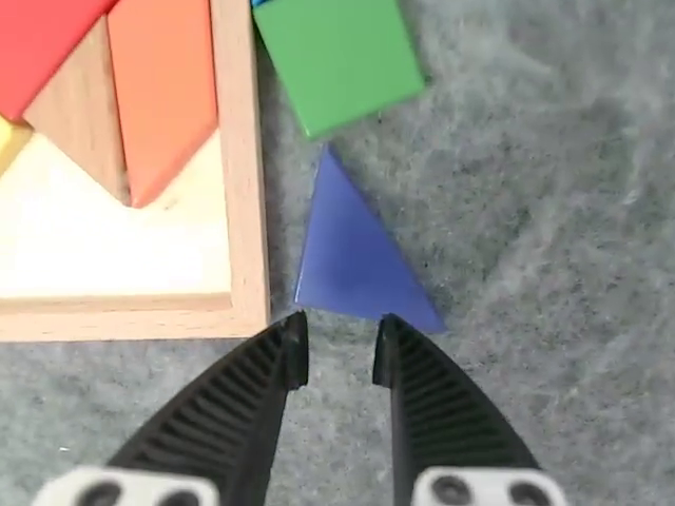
depth of the green square at x=338, y=58
1: 1 inch
2: 5 inches
3: 2 inches
=> 2
How far away from the viewer does the spot at x=424, y=35 sit?
1: 5 inches
2: 3 inches
=> 1
What's the distance to the spot at x=550, y=286 from the camera position?
1: 8 inches
2: 6 inches
=> 2
Does the gap between the lens and the dark blue triangle at x=353, y=258 exceed 10 inches?
1: No
2: Yes
=> 1
Work out how far the spot at x=487, y=41 is from the camera's viewpoint.
1: 7 inches
2: 3 inches
3: 4 inches
4: 5 inches
=> 4
At what distance from the camera does the spot at x=59, y=19 appear? [inches] Roughly is fine.
=> 5 inches
Please tell me the depth of the spot at x=40, y=106 as seen from the camera.
1: 11 inches
2: 5 inches
3: 22 inches
4: 47 inches
=> 2
